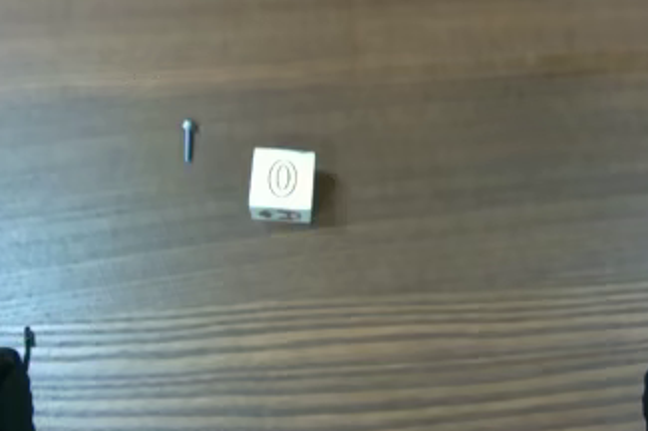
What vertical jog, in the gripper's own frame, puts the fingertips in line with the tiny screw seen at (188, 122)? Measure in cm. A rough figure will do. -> It's 7 centimeters down.
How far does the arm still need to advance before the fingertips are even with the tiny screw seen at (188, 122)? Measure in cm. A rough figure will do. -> That'd be 25 centimeters.
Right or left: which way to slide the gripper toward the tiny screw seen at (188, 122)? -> I'd say left.
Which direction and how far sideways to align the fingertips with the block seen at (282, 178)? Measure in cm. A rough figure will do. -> My estimate is 3 centimeters to the left.
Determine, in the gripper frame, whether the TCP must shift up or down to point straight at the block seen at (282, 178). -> Move the gripper down.
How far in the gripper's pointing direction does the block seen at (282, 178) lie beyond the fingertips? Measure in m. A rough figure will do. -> Still 0.21 meters.
